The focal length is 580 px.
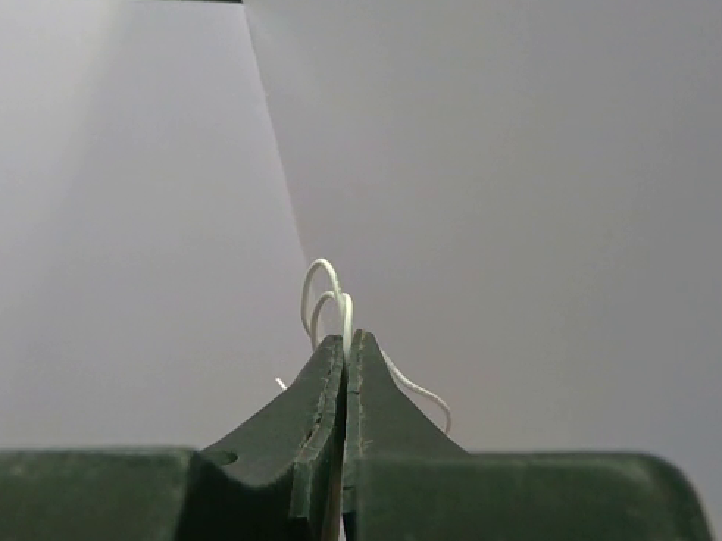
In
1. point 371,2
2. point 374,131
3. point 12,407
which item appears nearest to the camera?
point 12,407

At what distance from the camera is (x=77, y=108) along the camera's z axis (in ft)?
2.392

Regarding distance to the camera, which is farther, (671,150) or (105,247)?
(105,247)

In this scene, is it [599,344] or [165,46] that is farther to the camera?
[165,46]

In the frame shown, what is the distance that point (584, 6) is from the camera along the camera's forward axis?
0.569 metres

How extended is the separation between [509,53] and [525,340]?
351 millimetres

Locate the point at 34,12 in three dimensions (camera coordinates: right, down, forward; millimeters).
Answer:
(-394, -312, 702)

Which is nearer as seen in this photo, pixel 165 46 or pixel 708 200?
pixel 708 200

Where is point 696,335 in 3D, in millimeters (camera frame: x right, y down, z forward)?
(354, 69, 603)

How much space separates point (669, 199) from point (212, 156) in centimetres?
60.9

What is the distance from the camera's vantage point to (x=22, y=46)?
69.2 centimetres

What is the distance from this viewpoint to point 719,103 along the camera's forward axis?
20.45 inches

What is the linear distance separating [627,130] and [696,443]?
1.165 feet

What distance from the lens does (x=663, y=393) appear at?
64.3cm

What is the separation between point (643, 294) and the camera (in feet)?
2.052

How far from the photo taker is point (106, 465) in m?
0.034

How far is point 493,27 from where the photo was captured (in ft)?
2.090

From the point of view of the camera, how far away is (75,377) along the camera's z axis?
0.707 m

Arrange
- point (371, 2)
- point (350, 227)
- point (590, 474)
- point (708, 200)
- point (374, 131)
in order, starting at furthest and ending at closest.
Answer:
point (350, 227)
point (374, 131)
point (371, 2)
point (708, 200)
point (590, 474)

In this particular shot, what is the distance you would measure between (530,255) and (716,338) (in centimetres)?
21.7

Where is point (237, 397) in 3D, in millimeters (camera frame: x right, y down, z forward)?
(-183, 189, 866)

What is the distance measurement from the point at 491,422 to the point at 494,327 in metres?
0.151

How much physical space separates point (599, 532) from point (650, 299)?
0.665 metres
